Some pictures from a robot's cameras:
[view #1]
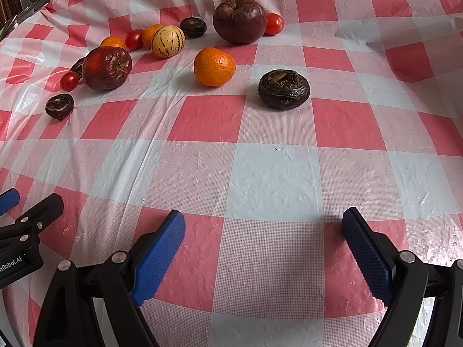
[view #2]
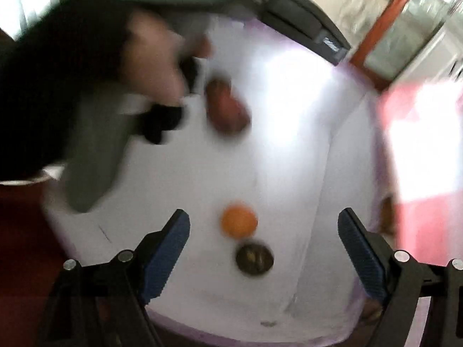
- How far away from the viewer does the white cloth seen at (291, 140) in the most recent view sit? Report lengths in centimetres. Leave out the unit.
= 34.9
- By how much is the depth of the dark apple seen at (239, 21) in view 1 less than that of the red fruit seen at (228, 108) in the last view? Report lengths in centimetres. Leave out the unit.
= 7.1
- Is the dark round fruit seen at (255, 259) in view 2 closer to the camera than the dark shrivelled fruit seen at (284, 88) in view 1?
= no
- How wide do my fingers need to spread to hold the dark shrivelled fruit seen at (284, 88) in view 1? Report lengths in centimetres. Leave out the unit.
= 4.2
